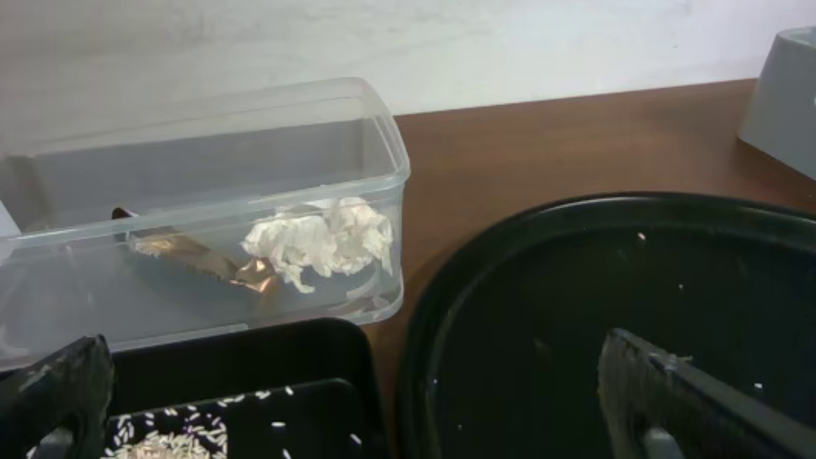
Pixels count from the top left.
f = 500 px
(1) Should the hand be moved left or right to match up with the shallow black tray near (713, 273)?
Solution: It's right for the shallow black tray near (713, 273).
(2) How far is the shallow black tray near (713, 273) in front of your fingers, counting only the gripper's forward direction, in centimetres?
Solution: Roughly 20.8 centimetres.
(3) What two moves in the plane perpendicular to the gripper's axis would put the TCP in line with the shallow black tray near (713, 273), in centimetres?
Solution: It's 24.4 centimetres right and 13.3 centimetres down in the gripper's frame.
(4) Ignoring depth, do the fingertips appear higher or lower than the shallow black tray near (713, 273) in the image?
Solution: In the image, the fingertips appear lower than the shallow black tray near (713, 273).
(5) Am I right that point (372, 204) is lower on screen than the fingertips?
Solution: No.
